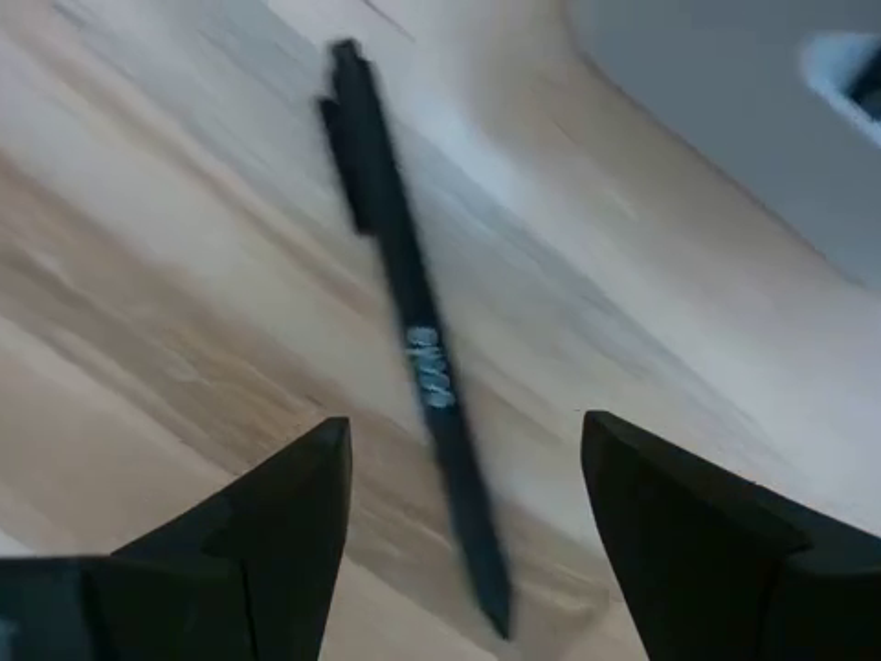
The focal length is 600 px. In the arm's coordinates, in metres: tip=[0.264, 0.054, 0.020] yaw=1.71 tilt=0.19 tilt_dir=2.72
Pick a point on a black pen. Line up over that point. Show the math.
Black pen: at (413, 349)
Going straight down, the gripper lands at: (443, 399)
Error right in the image: about -0.008 m
Error up in the image: about 0.011 m
Image right, in the arm's axes = (cos(yaw), sin(yaw)) = (cos(1.71), sin(1.71)) = (-0.139, 0.990)
Image up, in the arm's axes = (-sin(yaw), cos(yaw)) = (-0.990, -0.139)
Move = error right * image right + error up * image up = -0.008 * (-0.139, 0.990) + 0.011 * (-0.990, -0.139) = (-0.010, -0.009) m
Goal = tip + move = (0.264, 0.054) + (-0.010, -0.009) = (0.254, 0.045) m
Distance to move = sqrt((-0.010)^2 + (-0.009)^2) = 0.013 m
Already lined up (within 0.02 m)? 0.013 < 0.02, so yes
